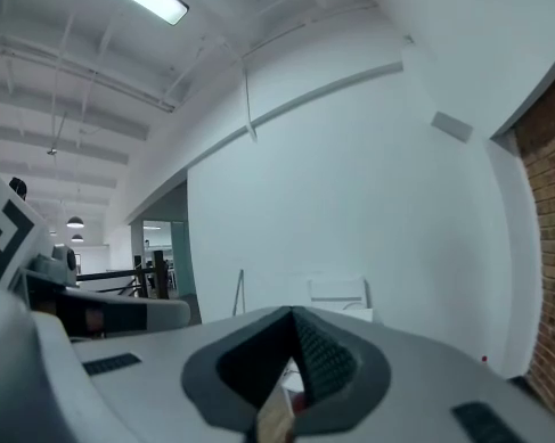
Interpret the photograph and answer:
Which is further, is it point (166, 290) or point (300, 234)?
point (166, 290)

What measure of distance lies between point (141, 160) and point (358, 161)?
3.720 meters

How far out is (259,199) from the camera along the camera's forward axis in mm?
1273

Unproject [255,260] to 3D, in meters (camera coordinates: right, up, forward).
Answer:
(-0.163, -0.288, 1.270)

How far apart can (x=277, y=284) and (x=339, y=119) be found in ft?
3.881

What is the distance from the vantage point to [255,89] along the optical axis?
1.310 metres

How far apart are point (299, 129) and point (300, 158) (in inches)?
9.08

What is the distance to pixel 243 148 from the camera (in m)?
1.393

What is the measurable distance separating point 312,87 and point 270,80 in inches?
17.70

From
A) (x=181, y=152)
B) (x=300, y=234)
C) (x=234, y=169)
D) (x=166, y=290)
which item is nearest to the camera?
(x=300, y=234)

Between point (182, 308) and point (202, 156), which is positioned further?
point (202, 156)

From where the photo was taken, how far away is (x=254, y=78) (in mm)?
1337

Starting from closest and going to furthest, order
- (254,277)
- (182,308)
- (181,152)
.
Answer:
(182,308)
(254,277)
(181,152)

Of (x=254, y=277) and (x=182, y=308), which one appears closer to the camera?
(x=182, y=308)

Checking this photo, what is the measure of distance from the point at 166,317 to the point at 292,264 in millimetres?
1037

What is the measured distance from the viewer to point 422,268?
69.9 cm

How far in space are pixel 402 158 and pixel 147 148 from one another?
12.354 feet

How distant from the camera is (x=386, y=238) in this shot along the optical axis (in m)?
0.810

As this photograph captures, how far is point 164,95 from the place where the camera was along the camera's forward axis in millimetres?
1790

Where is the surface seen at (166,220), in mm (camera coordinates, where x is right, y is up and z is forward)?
(-2959, 25, 4267)

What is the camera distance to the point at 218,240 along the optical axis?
4.949 ft

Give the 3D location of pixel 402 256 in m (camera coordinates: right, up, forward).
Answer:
(0.651, -0.189, 0.758)

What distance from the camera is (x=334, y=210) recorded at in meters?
0.973
